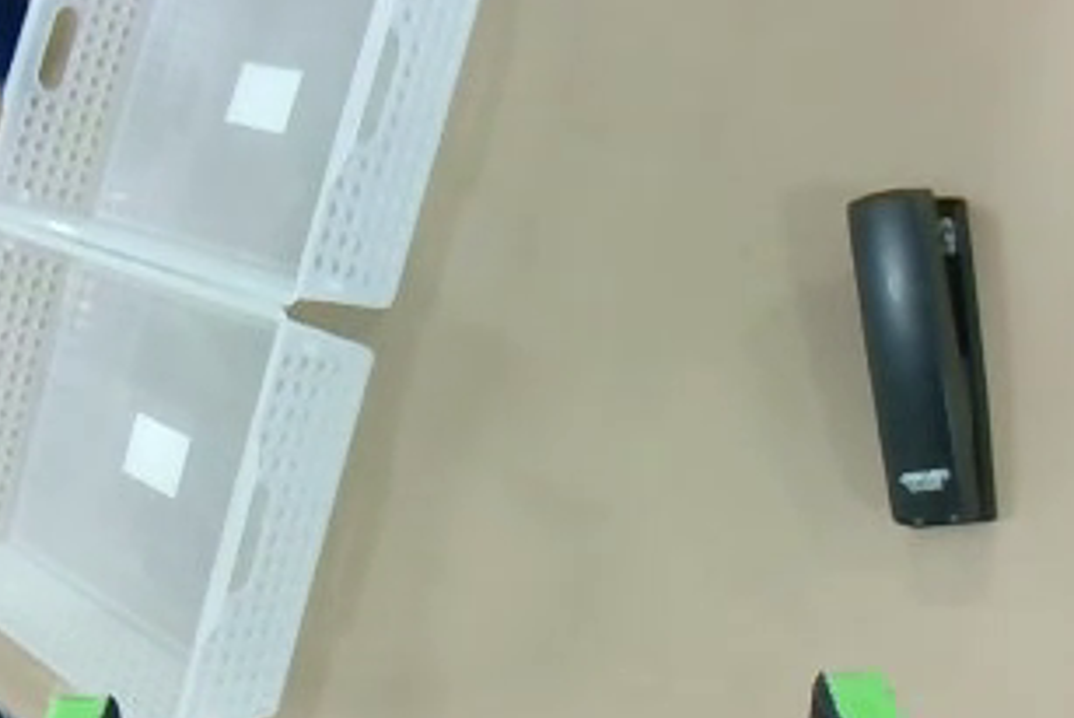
Compute the real length of the black stapler. Give it in m.
Answer: I'd put the black stapler at 0.114 m.
